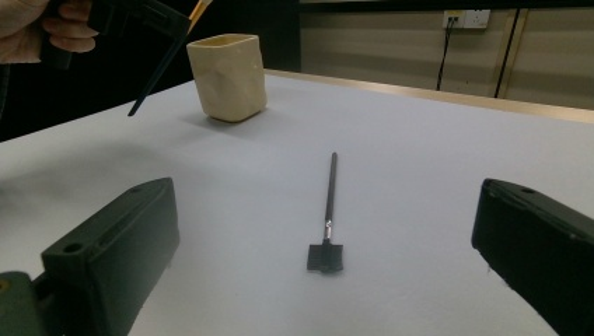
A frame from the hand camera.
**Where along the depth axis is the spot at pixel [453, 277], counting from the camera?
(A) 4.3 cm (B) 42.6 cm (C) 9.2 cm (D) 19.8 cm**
D

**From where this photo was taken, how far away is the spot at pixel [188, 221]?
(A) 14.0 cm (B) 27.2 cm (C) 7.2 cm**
B

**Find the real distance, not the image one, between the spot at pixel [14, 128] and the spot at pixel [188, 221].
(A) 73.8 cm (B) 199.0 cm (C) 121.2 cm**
A

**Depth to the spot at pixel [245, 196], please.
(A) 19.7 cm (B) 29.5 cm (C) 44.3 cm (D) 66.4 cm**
B

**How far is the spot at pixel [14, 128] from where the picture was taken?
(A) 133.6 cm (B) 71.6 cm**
B

